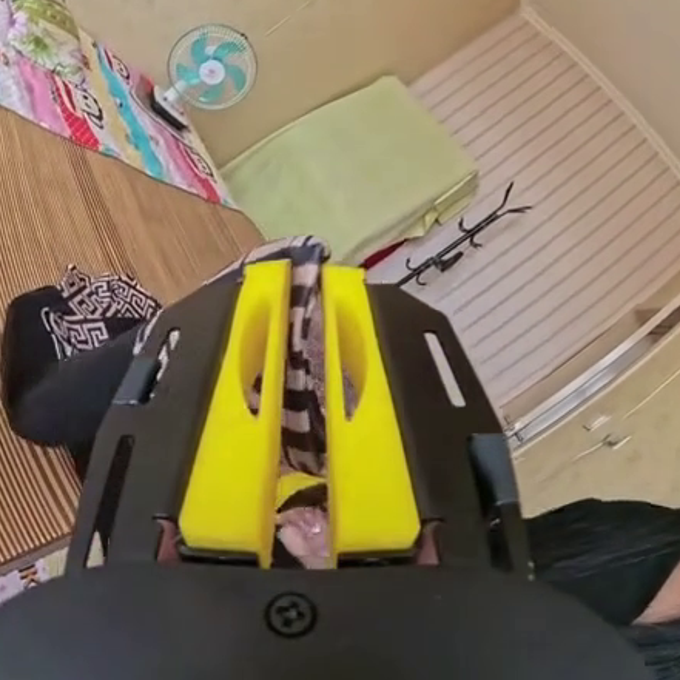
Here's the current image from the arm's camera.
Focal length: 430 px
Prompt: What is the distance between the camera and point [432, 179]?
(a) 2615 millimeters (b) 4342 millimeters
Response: a

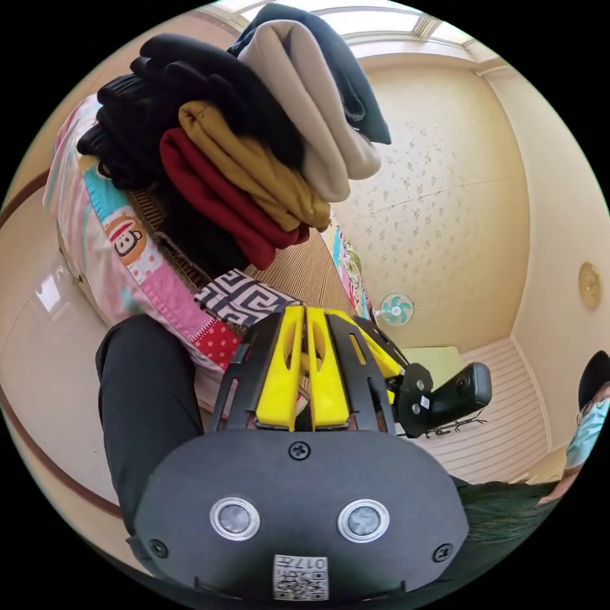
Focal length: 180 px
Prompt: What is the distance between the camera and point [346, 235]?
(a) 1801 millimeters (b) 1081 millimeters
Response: a

